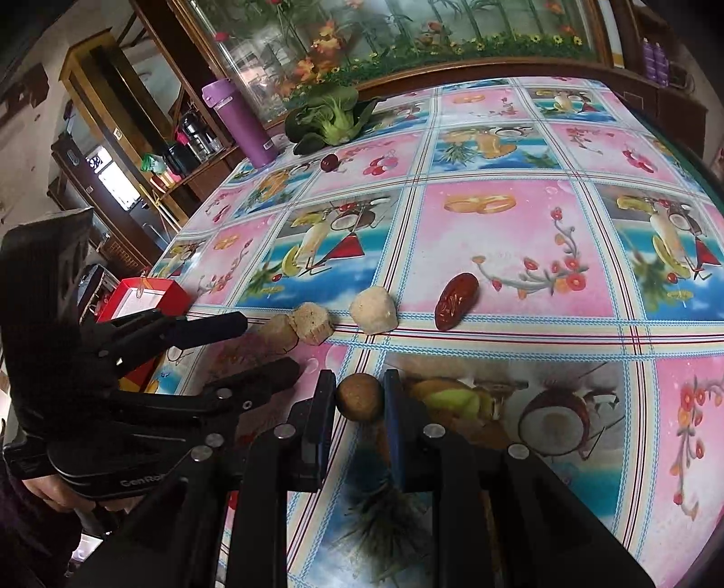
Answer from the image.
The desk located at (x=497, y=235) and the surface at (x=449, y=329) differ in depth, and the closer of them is the surface at (x=449, y=329).
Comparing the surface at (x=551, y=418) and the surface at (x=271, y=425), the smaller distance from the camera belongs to the surface at (x=551, y=418).
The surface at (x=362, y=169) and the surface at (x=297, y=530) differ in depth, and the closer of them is the surface at (x=297, y=530).
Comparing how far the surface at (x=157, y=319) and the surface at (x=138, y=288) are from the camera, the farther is the surface at (x=138, y=288).
